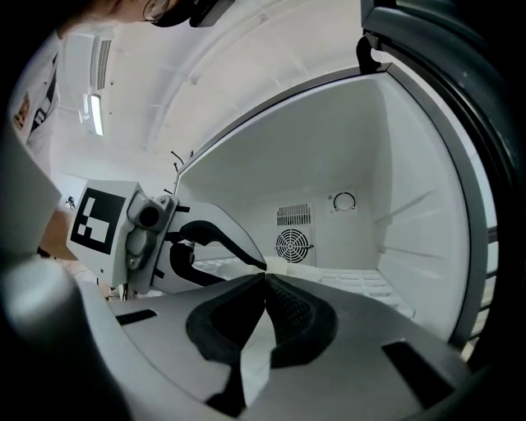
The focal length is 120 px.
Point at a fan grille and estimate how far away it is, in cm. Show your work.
Location: (295, 244)
Edges: (278, 236), (306, 254)
Apparent span = √((306 − 278)² + (254 − 236)²) = 33 px
True span ≈ 8.6 cm
Distance from the camera = focal length × true span ÷ apparent span = 120 × 8.6 ÷ 33 = 31.3 cm
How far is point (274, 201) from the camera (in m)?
0.36
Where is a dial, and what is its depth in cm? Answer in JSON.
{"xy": [344, 201], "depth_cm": 24.4}
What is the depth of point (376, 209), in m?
0.16
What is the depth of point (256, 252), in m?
0.12
